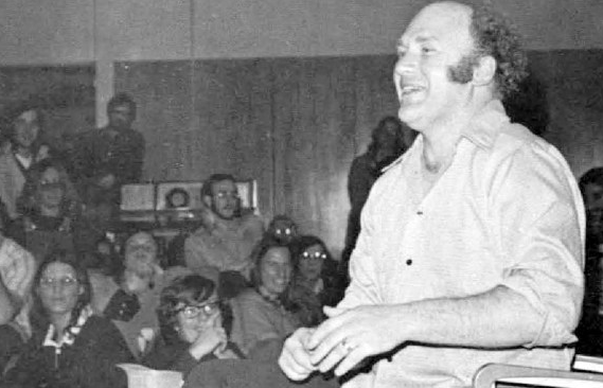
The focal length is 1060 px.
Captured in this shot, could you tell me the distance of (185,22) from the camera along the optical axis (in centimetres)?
636

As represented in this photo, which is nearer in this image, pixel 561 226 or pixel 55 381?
pixel 561 226

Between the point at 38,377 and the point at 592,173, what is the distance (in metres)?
3.54

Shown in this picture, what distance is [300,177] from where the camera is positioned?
6.67 meters

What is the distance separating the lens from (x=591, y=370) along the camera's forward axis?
1778 mm

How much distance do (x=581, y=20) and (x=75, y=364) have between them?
150 inches

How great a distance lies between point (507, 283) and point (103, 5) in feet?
17.2

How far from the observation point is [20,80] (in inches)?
253

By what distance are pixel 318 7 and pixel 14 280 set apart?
2602mm

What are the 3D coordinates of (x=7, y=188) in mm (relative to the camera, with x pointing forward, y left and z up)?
(5340, 1473, 29)

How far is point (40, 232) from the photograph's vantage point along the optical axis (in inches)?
198

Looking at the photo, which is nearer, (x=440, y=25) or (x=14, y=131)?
(x=440, y=25)

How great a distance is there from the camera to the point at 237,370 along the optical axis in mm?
1684

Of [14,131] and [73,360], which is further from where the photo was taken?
[14,131]

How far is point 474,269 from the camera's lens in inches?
65.3

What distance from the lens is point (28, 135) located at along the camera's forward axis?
223 inches

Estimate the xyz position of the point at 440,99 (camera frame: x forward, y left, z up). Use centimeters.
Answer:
(178, -23, 16)

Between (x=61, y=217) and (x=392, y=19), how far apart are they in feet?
7.89

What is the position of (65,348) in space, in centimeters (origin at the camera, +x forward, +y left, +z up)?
(433, 96, -63)

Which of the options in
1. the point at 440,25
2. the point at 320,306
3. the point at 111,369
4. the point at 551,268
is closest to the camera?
the point at 551,268

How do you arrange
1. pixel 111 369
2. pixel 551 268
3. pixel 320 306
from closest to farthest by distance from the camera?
pixel 551 268
pixel 111 369
pixel 320 306

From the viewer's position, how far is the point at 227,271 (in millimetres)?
4896

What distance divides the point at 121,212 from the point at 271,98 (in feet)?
4.97
